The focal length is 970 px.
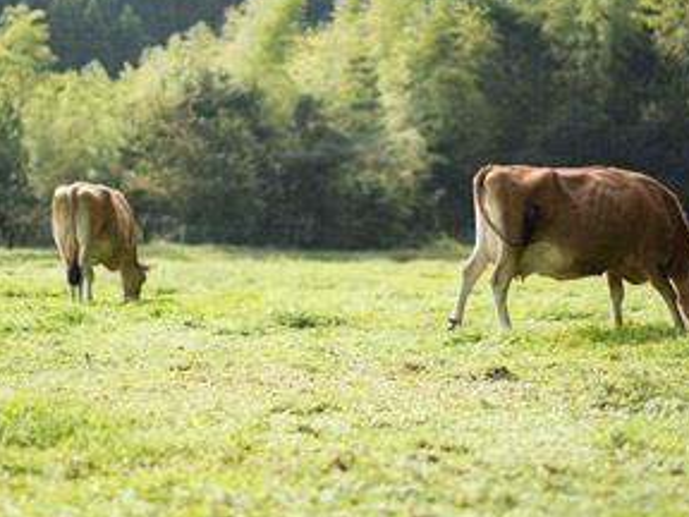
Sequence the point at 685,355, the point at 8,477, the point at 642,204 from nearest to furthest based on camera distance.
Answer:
the point at 8,477 → the point at 685,355 → the point at 642,204

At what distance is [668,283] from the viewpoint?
429 inches

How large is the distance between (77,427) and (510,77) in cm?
4506

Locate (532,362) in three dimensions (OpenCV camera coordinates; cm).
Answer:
(165, 90, 862)

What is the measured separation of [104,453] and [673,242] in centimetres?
751

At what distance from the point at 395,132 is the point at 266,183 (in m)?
6.92

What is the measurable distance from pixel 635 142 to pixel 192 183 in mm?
21552

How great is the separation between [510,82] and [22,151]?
24.0 metres

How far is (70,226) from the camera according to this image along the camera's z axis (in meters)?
14.5

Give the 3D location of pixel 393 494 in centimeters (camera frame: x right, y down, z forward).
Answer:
(24, 113, 480)

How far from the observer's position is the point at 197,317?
12168 mm

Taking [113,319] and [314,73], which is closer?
[113,319]

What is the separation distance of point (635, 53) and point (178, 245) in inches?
975

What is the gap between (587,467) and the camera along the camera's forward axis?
5.22 m

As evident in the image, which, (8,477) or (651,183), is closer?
(8,477)

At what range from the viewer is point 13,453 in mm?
5653

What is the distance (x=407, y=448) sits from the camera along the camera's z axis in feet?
18.7

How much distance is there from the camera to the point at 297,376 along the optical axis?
26.7ft

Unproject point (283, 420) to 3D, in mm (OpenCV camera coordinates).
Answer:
(-397, 1047, 6449)

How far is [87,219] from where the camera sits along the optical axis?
565 inches

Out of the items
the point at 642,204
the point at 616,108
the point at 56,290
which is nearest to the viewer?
the point at 642,204

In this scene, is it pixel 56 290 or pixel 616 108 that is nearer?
pixel 56 290

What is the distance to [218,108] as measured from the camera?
132 ft
